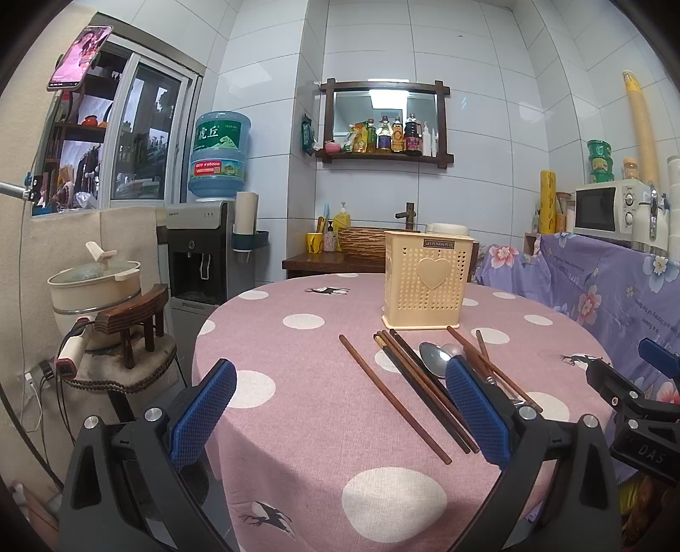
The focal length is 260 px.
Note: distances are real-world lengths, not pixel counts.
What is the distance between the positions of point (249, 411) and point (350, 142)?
139.8 cm

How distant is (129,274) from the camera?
1.437ft

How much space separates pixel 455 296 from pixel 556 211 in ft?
3.991

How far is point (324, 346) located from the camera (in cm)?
35.2

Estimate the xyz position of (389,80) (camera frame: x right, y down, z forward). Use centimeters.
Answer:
(30.0, -124.6, 120.4)

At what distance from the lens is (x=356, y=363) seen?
311mm

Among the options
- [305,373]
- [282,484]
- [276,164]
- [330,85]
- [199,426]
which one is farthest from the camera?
[330,85]

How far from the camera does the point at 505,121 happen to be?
1.121m

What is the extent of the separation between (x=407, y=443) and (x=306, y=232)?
1284mm

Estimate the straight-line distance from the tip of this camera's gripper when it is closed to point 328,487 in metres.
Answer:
0.103

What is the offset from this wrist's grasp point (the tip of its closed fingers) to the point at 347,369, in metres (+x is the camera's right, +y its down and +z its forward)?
(0.009, 0.064, 0.166)

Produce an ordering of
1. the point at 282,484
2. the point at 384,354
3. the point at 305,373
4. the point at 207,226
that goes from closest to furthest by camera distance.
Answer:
the point at 282,484
the point at 305,373
the point at 384,354
the point at 207,226

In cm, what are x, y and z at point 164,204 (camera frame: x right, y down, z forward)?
(-80.2, -36.8, 94.8)

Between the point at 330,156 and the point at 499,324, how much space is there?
4.181ft

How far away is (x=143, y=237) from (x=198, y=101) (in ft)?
2.497

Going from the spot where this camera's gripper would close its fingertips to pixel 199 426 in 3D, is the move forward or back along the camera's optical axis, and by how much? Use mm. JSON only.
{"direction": "back", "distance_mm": 61}

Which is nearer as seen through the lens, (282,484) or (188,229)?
(282,484)

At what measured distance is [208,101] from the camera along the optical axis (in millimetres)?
1016

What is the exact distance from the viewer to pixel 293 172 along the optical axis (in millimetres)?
1124

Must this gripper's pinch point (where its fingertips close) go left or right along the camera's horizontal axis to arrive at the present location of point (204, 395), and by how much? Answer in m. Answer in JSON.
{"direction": "left", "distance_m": 0.048}

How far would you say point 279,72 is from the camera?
0.951 meters

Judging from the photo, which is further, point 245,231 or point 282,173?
point 282,173

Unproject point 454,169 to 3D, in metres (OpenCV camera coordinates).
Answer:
(0.644, -0.657, 1.278)

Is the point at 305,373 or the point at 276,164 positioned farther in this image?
the point at 276,164

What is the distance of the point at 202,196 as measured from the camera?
3.112ft

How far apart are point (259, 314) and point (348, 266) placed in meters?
0.627

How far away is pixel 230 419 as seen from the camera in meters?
0.194
